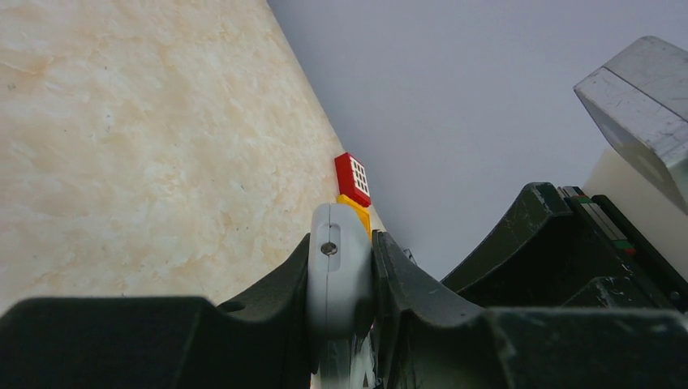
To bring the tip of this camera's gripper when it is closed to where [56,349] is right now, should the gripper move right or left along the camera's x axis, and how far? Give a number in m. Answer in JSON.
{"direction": "left", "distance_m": 0.025}

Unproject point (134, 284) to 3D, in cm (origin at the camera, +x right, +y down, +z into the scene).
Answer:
(-17.0, 7.1, 27.4)

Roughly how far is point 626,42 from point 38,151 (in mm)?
843

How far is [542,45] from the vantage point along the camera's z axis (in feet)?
2.154

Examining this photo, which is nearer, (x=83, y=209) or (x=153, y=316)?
(x=153, y=316)

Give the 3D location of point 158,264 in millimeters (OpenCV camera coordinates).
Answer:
(-164, 60, 298)

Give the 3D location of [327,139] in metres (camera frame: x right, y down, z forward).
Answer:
(-0.046, -0.113, 0.721)

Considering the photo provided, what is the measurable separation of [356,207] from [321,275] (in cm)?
56.8

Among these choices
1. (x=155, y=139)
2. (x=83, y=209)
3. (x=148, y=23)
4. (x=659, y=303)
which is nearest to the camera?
(x=659, y=303)

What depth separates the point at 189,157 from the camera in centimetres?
37.7

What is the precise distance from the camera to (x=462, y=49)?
698mm

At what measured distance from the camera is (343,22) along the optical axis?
0.754m

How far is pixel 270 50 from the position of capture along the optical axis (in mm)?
654

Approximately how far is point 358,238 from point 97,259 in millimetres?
242

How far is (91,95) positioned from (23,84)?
0.048m

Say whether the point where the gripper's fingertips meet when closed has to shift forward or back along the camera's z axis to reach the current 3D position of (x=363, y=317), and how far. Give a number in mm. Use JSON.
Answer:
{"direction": "back", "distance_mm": 46}

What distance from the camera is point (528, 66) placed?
67.3 centimetres

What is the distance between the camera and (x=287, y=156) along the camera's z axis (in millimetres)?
554

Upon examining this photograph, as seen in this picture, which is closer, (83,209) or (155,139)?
(83,209)

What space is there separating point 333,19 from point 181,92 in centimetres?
46.8

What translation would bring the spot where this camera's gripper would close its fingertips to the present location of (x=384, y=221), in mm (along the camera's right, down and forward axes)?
(86, 47, 707)

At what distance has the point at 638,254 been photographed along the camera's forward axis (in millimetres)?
122

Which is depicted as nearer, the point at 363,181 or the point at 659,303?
the point at 659,303

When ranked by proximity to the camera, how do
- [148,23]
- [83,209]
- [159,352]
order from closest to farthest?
[159,352]
[83,209]
[148,23]

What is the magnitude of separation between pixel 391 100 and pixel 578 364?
774mm

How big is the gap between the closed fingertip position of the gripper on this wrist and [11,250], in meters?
0.224

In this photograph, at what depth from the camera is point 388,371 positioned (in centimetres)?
9.9
